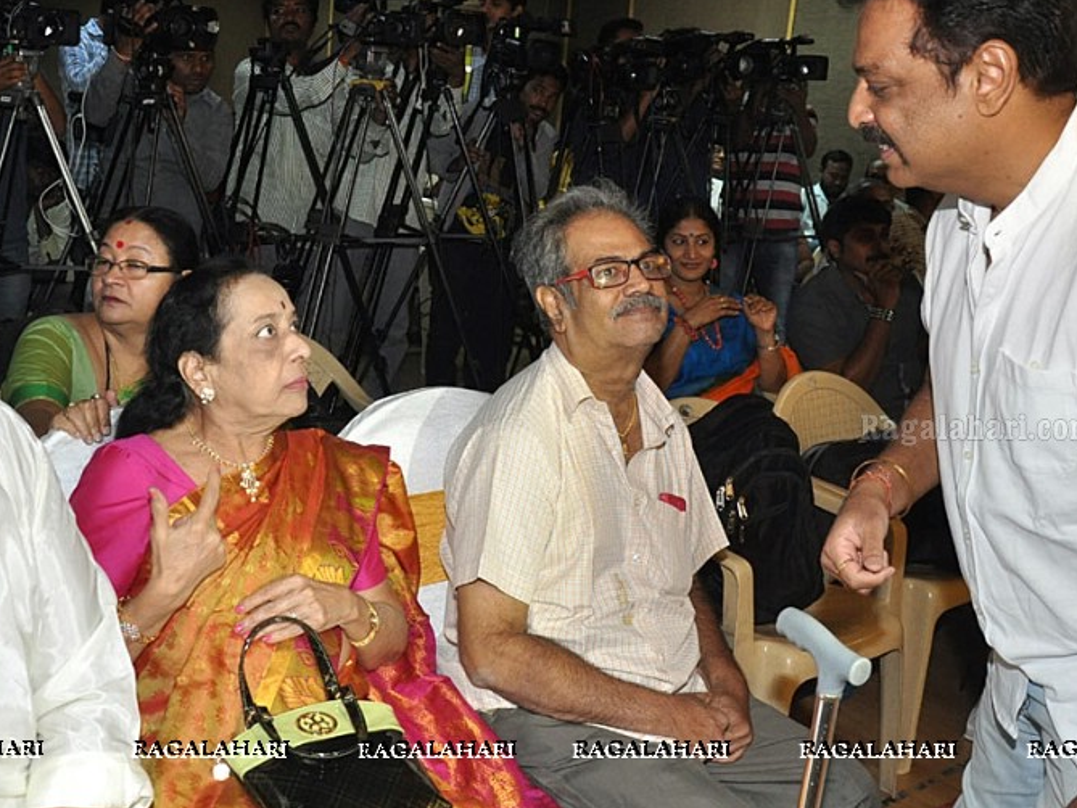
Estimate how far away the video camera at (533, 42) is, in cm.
458.6
